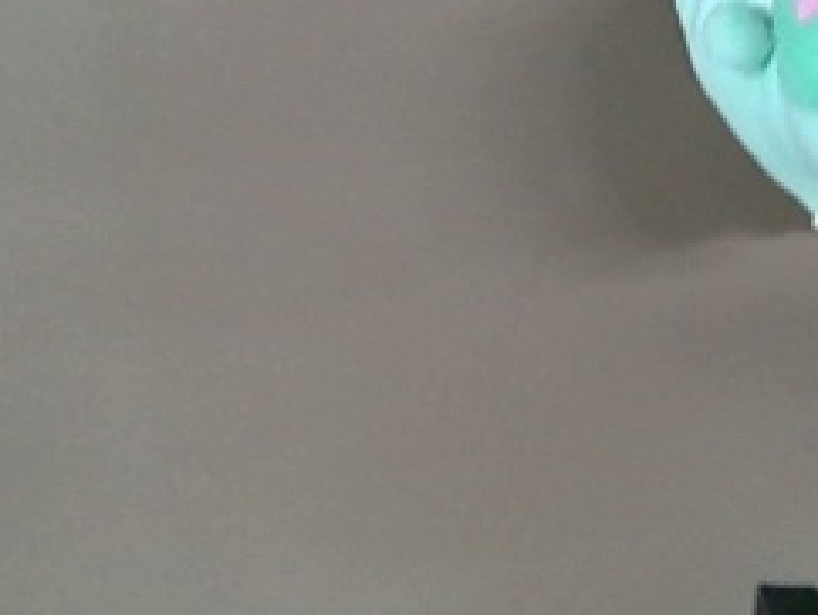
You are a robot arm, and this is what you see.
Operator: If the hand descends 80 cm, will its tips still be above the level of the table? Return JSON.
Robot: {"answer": false}
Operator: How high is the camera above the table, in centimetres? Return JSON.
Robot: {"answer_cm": 56.6}
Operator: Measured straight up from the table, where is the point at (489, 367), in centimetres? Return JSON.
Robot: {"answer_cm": 0.0}
